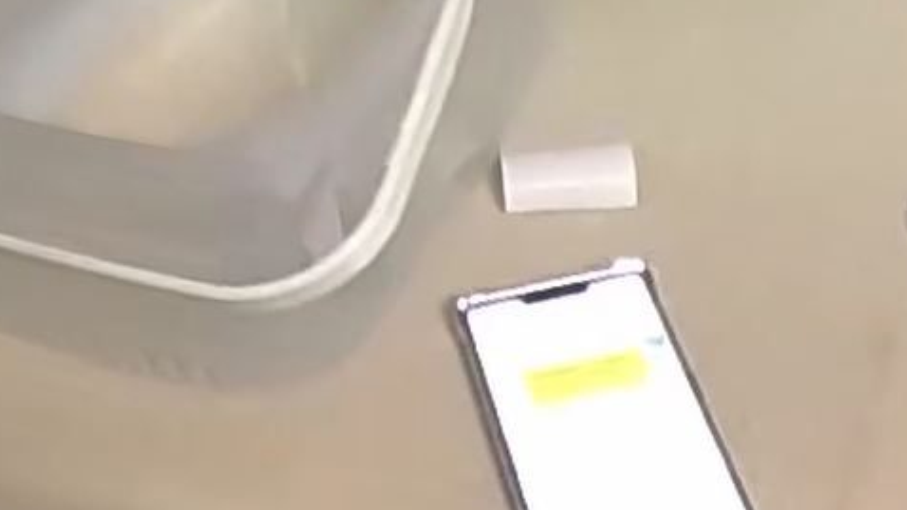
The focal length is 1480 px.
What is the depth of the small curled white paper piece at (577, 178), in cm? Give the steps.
Endpoints: (499, 185), (637, 175)
True size: about 5.8 cm
Apparent size = sqrt((637 - 499)^2 + (185 - 175)^2) = 138 px
Distance = focal length * true size / apparent size = 1480 * 5.8 / 138 = 62.2 cm
